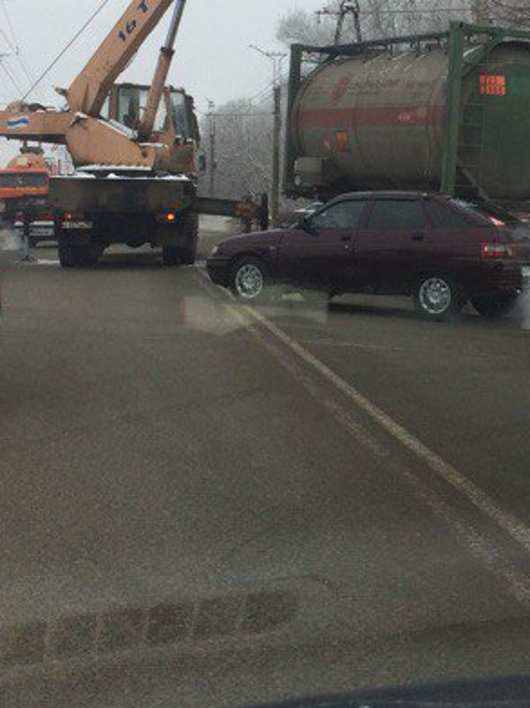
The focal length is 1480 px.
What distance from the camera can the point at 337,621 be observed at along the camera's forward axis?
18.0ft

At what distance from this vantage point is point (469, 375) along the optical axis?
39.5 ft

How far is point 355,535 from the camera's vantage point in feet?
22.1

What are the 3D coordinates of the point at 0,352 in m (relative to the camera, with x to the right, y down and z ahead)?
(-2.33, -0.03, 13.51)

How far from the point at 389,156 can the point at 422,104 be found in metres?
1.24

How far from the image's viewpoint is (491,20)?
32.7 metres

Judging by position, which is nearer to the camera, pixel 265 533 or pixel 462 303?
pixel 265 533

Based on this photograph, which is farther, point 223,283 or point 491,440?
point 223,283

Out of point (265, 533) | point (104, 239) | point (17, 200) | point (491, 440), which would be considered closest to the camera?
point (265, 533)

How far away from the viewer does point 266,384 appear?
1141cm

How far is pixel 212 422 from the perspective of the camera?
31.8 feet

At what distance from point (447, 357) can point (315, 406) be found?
3.27 m

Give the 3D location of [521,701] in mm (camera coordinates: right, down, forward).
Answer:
(488, 653, 2873)

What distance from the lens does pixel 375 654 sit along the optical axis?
16.7ft

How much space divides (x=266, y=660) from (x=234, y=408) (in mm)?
5242

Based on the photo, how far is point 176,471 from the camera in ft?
26.8

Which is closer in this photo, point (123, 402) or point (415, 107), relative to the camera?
point (123, 402)

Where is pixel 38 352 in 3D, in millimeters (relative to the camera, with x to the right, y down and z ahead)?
(-2002, -33, 13555)

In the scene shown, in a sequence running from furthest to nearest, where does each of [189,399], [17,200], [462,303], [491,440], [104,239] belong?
[17,200]
[104,239]
[462,303]
[189,399]
[491,440]

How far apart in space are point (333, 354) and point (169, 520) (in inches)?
258

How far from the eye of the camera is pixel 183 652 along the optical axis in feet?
17.1

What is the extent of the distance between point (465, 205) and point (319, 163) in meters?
5.32

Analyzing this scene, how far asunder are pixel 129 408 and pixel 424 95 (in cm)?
993
